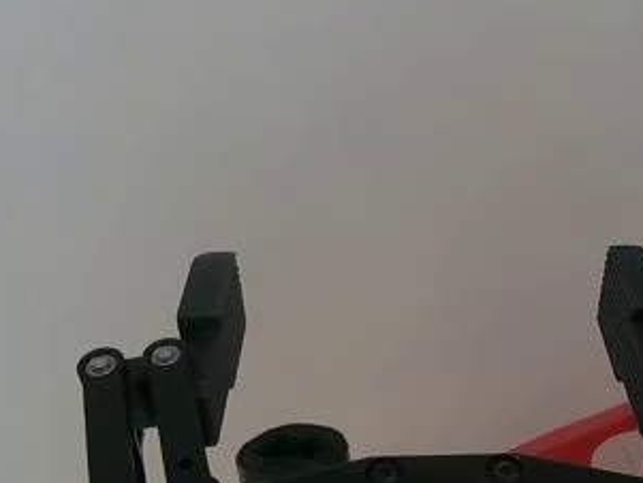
Depth-wise, the spot at pixel 374,347 exceeds the spot at pixel 154,107 by 7.5 centimetres.
The spot at pixel 150,174 appears at a camera distance of 48.4 centimetres.
Of the spot at pixel 445,443 and the spot at pixel 167,189, the one nearer the lens is the spot at pixel 167,189.
The spot at pixel 379,110 has a depth from the camera of 50.9 centimetres.
The depth of the spot at pixel 214,172 is 49.3 centimetres.
The spot at pixel 154,107 lies at a distance from the spot at pixel 214,172 of about 5.0 centimetres.
